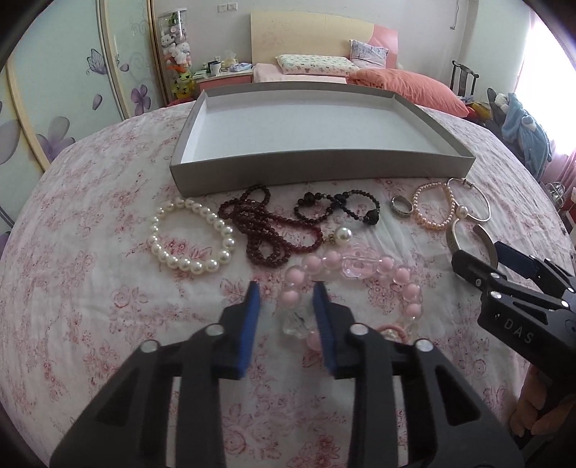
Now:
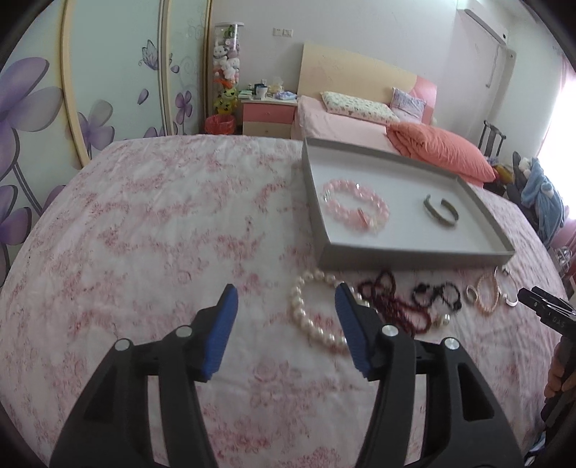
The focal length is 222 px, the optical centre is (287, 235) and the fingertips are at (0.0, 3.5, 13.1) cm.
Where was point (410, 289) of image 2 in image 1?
[295, 202]
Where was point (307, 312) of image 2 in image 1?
[161, 238]
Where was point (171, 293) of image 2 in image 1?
[77, 246]
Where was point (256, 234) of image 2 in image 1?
[141, 183]
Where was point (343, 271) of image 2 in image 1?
[210, 195]
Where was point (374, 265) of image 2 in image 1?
[248, 182]
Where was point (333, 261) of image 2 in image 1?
[193, 185]
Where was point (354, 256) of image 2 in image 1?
[212, 173]
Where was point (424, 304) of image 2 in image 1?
[313, 217]
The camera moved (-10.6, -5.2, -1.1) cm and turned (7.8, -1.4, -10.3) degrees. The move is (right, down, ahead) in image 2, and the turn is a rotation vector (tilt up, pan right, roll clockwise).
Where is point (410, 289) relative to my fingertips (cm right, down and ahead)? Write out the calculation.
In image 1: (295, 202)
Lens distortion: too large to triangulate
Depth by eye ≈ 18.5 cm
Right of the camera ≈ 11.8 cm
Down from the camera ≈ 5.2 cm
From the fingertips = (right, down, depth) - fingertips = (11.8, 5.2, 18.5) - (0.0, 3.5, 13.1) = (11.8, 1.7, 5.4) cm
Is that point where the fingertips would close? no
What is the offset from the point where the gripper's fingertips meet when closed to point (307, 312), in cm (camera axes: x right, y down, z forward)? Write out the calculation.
In image 1: (161, 238)
Lens distortion: too large to triangulate
Depth by eye ≈ 16.2 cm
Right of the camera ≈ 1.5 cm
Down from the camera ≈ 5.9 cm
From the fingertips = (right, down, depth) - fingertips = (1.5, 5.9, 16.2) - (0.0, 3.5, 13.1) = (1.5, 2.4, 3.1) cm
Is that point where the fingertips would close? no
